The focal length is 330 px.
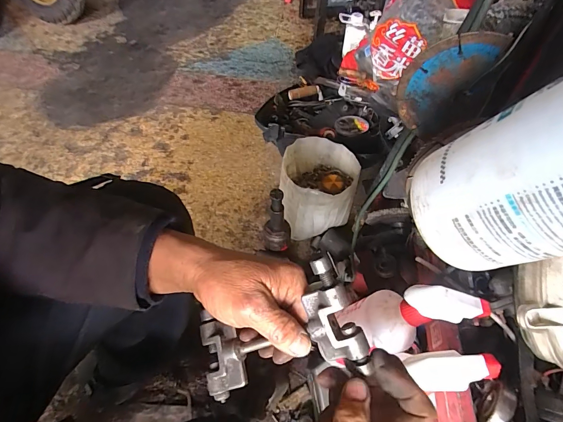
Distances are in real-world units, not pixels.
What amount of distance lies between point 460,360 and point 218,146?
3.136 feet

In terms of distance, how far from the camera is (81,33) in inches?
59.41

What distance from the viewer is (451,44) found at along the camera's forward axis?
0.839 ft

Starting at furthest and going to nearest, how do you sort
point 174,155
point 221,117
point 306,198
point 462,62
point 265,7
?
point 265,7 → point 221,117 → point 174,155 → point 306,198 → point 462,62

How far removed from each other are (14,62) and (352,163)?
54.37 inches

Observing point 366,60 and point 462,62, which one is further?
point 366,60

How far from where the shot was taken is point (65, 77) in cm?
130.9

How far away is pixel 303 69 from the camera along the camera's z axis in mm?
1368

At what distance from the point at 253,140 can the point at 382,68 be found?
52.3cm

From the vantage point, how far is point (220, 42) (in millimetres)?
1486

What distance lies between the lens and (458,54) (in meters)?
0.260

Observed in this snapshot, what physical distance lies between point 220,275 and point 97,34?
1.655 meters

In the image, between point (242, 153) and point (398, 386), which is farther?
point (242, 153)

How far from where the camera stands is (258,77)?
4.439ft

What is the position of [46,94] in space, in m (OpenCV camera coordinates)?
(-0.809, -0.405, 1.247)

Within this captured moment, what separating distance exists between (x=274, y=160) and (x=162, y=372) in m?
0.652

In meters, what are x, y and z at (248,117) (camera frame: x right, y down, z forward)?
(-0.110, -0.331, 1.192)

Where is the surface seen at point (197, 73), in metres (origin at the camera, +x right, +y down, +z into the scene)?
(-0.321, -0.538, 1.342)

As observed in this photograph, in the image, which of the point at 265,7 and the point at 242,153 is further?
the point at 265,7

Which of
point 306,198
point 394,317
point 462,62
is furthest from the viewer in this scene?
point 306,198

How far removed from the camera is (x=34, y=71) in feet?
4.420

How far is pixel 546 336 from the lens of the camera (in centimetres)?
25.8

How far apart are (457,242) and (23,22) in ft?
6.473
